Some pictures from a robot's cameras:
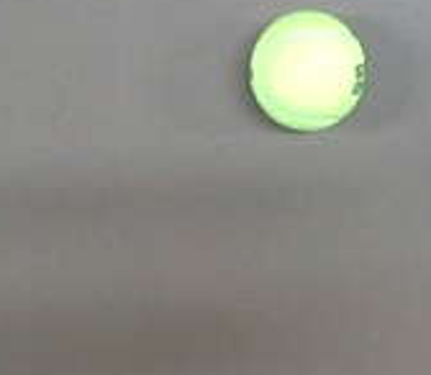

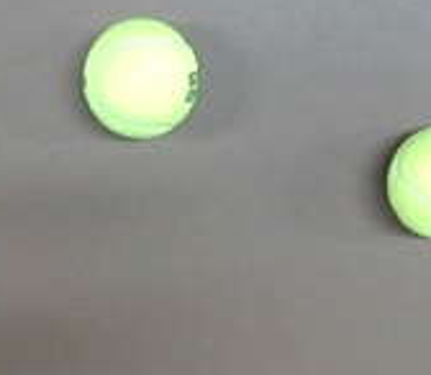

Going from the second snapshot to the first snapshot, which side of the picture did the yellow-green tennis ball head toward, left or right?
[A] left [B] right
B
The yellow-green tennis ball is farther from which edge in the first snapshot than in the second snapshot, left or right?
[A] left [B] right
A
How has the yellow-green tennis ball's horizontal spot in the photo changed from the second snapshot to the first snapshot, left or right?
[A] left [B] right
B
